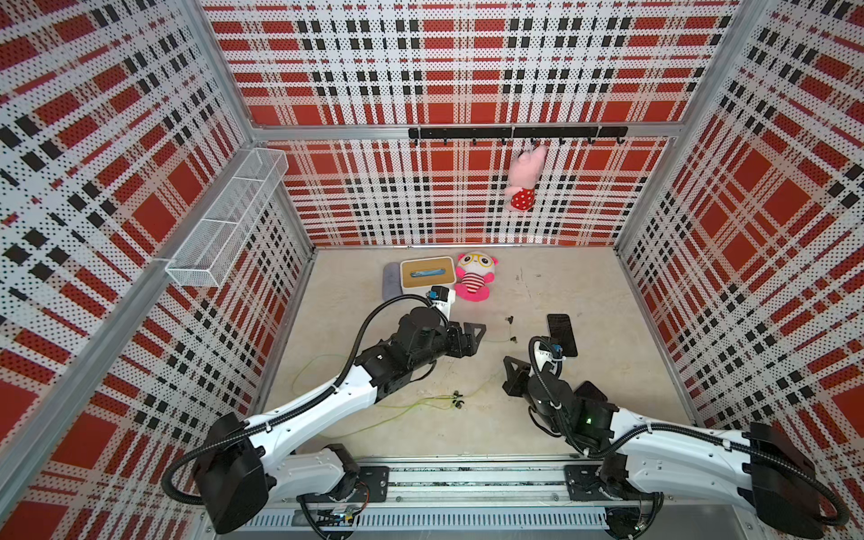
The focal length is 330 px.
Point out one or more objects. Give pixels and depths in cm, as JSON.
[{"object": "white-edged smartphone", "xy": [556, 322], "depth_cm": 99.4}, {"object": "metal base rail", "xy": [395, 495], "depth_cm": 73.9}, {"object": "black hook rail", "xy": [442, 133], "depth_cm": 90.1}, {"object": "pink pig plush hanging", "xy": [525, 168], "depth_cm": 92.7}, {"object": "white wire mesh basket", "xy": [205, 261], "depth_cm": 69.3}, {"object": "pink owl plush toy", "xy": [476, 270], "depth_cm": 108.4}]
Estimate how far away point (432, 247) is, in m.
1.31
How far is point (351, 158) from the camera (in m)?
0.99
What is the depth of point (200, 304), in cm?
74.1
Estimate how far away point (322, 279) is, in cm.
115.1
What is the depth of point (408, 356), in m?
0.57
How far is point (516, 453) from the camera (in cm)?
80.2
